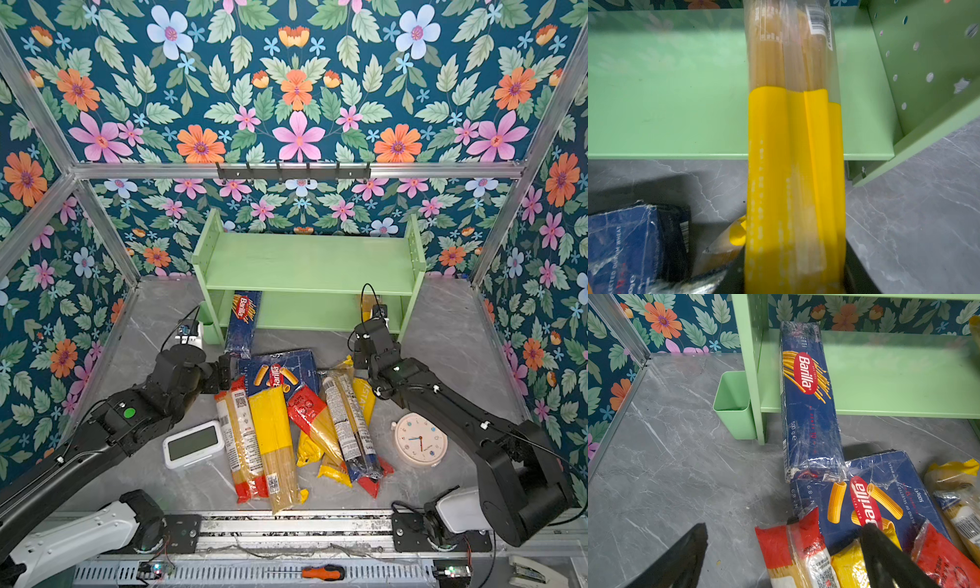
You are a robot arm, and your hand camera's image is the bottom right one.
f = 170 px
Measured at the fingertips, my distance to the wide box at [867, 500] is 212mm.
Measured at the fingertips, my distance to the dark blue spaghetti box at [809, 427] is 122mm.
